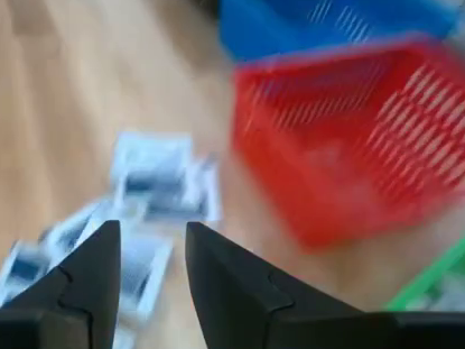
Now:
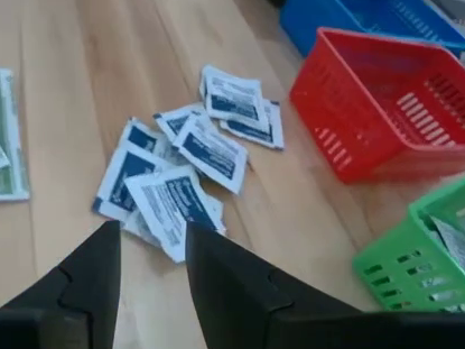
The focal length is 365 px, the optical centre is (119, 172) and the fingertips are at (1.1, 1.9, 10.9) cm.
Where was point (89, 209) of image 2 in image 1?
out of view
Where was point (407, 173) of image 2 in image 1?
[393, 224]
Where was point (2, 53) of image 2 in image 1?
out of view
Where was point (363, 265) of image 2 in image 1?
out of view
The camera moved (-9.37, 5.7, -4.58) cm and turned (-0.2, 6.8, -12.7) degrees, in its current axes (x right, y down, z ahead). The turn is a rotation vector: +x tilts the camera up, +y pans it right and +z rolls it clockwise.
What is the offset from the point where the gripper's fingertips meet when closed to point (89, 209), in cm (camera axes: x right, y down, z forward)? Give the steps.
Match in image 1: out of view, so can't triangulate
Depth by eye: about 19.4 cm
Right of the camera = (x - centre x) * depth / focal length = (89 - 119) * 19.4 / 365 = -1.6 cm
Down from the camera = (y - centre y) * depth / focal length = (209 - 172) * 19.4 / 365 = 2.0 cm
Offset = (right, down, depth) - fingertips = (-1.6, 2.0, 19.4) - (1.1, 1.9, 10.9) = (-2.7, 0.1, 8.5) cm
If I closed now, would that point be between the fingertips? no
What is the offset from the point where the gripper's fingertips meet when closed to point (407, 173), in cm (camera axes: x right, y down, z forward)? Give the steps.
Match in image 1: (393, 224)
Lens distortion: small
Corrected for the turn = (393, 224) rotated by (0.2, -6.8, 12.7) degrees = (315, 269)
Disparity in y = 269 - 173 = 96 px
Pixels from centre = 269 - 172 = 97 px
Depth = (focal length * move down - pixels from centre * move ahead) / disparity = (365 * 5.7 - 97 * (-4.58)) / 96 = (2080.5 - (-444.26)) / 96 = 2524.76 / 96 = 26.3 cm
Right of the camera: about 21.0 cm
Down from the camera: about 0.0 cm
Offset = (right, down, depth) - fingertips = (21.0, 0.0, 26.3) - (1.1, 1.9, 10.9) = (19.9, -1.9, 15.4) cm
If I closed now, would that point be between the fingertips? no
